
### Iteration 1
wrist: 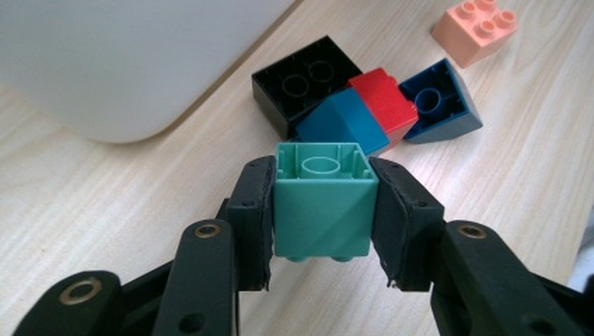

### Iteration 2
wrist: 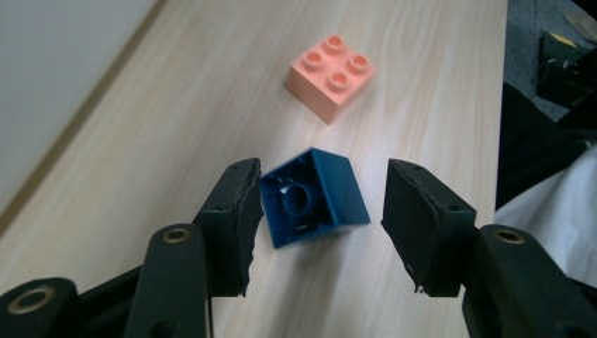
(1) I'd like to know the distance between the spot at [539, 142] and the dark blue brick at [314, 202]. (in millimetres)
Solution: About 234 mm.
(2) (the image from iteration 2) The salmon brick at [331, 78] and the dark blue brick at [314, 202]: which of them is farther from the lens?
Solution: The farther one is the salmon brick.
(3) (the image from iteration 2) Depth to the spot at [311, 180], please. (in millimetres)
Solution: About 122 mm from the camera.
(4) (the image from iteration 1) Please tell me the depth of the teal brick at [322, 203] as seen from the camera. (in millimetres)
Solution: Close to 83 mm.
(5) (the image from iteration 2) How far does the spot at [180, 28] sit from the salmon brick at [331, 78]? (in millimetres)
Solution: About 93 mm, straight-line.
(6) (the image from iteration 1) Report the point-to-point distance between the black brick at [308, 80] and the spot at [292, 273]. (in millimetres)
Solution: Roughly 94 mm in a straight line.
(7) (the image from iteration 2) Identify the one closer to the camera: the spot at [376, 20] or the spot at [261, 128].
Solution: The spot at [261, 128].
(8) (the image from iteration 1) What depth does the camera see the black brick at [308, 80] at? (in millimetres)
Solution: That's 153 mm.
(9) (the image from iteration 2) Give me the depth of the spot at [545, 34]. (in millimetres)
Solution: That's 1158 mm.
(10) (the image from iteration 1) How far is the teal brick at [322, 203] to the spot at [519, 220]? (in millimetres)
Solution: Straight line: 131 mm.
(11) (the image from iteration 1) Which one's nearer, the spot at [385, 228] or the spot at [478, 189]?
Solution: The spot at [385, 228].
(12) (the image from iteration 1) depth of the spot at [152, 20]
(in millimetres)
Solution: It's roughly 103 mm from the lens.
